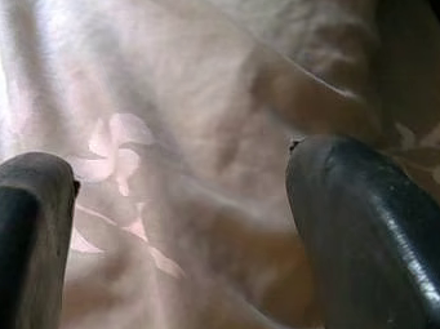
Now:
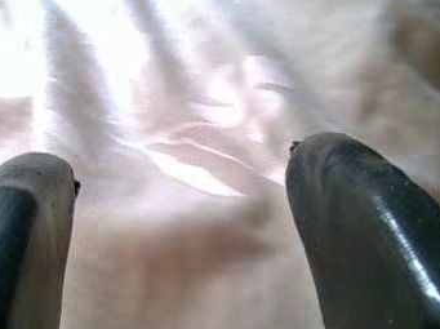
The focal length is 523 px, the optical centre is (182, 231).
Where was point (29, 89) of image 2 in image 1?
out of view
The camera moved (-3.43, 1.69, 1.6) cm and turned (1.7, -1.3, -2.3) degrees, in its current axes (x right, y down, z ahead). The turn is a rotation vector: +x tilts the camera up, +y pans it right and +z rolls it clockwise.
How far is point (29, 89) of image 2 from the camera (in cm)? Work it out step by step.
In image 1: out of view, so can't triangulate
Depth by eye ≈ 15.7 cm
